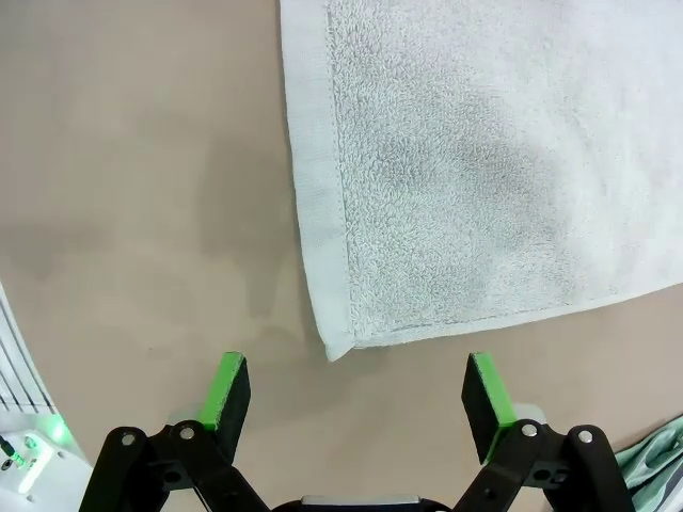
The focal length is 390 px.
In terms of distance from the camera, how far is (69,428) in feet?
0.595

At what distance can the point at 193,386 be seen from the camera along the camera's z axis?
0.582ft

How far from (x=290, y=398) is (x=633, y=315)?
0.216m

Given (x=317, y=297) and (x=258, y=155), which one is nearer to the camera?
(x=258, y=155)

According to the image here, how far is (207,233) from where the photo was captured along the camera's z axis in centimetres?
15.1

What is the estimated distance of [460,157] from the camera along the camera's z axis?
152mm

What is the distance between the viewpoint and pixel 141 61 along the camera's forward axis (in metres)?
0.123

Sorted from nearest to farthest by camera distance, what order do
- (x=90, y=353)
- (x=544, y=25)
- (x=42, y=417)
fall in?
(x=544, y=25), (x=90, y=353), (x=42, y=417)

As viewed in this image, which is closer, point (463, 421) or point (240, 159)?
point (240, 159)

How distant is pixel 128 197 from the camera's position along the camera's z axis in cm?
14.2

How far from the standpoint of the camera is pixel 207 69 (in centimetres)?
12.8

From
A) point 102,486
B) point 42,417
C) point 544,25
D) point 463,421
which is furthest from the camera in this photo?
point 42,417

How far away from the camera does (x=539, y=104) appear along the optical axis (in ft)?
0.480

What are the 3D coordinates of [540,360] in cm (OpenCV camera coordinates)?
(11.3, 5.5, 19.8)

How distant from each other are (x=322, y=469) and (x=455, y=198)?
0.170 m

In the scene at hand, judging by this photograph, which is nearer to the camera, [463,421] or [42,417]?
[463,421]

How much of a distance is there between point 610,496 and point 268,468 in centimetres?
19.0

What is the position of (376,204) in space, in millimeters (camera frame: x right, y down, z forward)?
(13, -24, 155)

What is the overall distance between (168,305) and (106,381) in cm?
6.5

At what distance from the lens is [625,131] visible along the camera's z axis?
15.4cm

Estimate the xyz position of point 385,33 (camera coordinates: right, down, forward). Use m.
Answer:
(0.016, -0.089, 0.131)

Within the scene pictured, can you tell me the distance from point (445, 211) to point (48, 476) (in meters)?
0.488

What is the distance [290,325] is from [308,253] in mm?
35
